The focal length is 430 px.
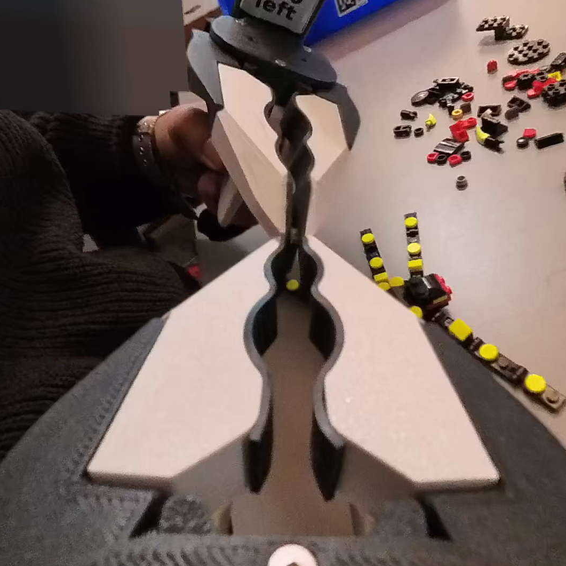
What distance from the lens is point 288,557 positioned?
53 millimetres

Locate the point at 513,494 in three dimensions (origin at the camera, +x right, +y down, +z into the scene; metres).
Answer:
(0.034, 0.031, 0.062)

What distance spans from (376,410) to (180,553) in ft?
0.122

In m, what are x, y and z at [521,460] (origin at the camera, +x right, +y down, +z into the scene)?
(0.037, 0.027, 0.066)

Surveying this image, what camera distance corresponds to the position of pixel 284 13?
0.240 meters

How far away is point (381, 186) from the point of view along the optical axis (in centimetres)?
32.6

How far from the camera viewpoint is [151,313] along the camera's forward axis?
10.01 inches

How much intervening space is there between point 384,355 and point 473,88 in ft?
1.142

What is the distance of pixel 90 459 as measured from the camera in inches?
2.67

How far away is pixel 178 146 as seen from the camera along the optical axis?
10.83 inches

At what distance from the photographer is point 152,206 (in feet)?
1.122

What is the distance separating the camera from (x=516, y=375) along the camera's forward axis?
19.5 centimetres

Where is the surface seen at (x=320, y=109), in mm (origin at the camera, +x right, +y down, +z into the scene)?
(19, -87, 212)

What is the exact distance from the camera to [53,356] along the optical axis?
22.4 cm

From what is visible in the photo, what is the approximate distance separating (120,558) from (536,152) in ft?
1.063
